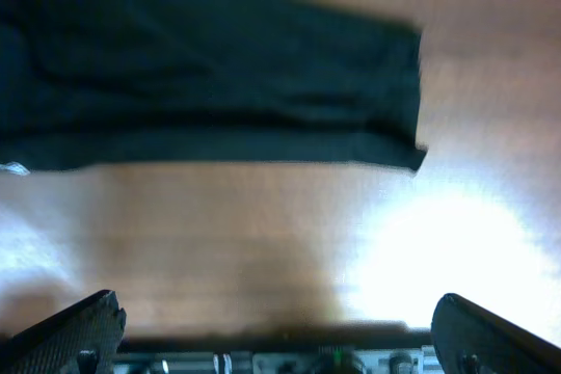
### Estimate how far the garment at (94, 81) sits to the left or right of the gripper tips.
left 0.186 meters

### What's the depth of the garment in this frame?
~0.338 meters

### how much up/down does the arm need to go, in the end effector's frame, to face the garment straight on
up 0.027 meters

